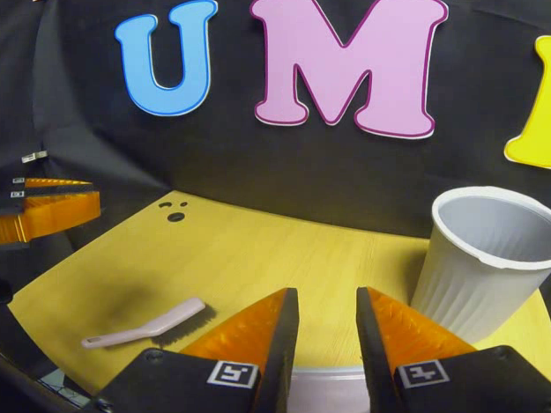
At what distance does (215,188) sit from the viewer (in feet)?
2.553

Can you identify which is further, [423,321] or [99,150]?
[99,150]

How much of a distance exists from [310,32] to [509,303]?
57.8cm

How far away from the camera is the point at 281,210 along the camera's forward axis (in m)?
0.728

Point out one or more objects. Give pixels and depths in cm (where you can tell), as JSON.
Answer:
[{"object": "pale small broom", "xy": [149, 327]}, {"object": "cup", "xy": [493, 260]}, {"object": "pale dustpan", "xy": [325, 396]}, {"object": "yellow desktop", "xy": [255, 260], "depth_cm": 61.6}]

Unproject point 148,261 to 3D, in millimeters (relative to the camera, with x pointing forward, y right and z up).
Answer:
(615, -305, -155)

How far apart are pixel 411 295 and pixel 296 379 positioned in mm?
282

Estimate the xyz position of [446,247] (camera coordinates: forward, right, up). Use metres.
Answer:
(0.292, 0.201, -0.062)

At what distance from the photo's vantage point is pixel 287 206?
71.4 centimetres

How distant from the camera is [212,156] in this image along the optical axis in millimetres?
700

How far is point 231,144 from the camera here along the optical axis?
0.649 meters

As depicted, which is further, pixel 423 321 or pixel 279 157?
pixel 279 157

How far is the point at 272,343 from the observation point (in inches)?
4.07

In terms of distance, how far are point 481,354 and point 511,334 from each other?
469mm

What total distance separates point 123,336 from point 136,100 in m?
0.665

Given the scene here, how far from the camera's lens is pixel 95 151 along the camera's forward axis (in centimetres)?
83.0

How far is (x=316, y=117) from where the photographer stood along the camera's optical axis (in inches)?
20.49

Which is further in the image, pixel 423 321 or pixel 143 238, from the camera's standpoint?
pixel 143 238
